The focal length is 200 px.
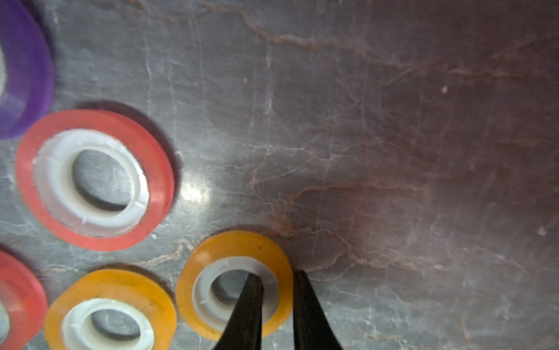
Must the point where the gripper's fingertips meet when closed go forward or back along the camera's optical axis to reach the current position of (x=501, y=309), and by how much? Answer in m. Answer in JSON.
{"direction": "forward", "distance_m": 0.020}

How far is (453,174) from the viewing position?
0.300 ft

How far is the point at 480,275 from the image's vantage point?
0.108 m

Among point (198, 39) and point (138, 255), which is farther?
point (138, 255)

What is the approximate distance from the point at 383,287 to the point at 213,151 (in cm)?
10.9

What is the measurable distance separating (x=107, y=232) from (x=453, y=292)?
6.92 inches

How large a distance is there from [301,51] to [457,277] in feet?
0.445

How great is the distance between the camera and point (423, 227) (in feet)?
0.319

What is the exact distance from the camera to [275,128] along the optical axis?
80 millimetres

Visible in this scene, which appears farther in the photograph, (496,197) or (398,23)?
(496,197)

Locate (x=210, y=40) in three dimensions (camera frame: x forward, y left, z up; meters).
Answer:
(0.071, 0.024, 0.044)

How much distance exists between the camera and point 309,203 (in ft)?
0.295

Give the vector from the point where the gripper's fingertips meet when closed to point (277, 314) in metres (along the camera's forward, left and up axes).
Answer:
(-0.004, 0.000, -0.011)

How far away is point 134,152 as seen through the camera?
2.83 inches

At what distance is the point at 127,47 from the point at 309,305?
0.355 feet

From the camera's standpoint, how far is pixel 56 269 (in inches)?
3.54

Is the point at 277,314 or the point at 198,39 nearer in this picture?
the point at 198,39

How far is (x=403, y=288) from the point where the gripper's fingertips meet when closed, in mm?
70

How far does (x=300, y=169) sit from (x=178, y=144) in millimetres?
52

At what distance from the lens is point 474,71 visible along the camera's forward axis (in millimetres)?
80

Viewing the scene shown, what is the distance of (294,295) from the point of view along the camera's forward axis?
79 mm

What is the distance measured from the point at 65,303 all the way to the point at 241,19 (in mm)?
134

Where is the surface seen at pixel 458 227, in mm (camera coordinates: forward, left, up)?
(99, -92, -27)

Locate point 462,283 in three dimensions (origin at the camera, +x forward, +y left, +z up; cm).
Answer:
(10.8, -10.3, -5.8)

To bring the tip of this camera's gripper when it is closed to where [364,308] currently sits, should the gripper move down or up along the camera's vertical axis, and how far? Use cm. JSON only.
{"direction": "down", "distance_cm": 2.0}
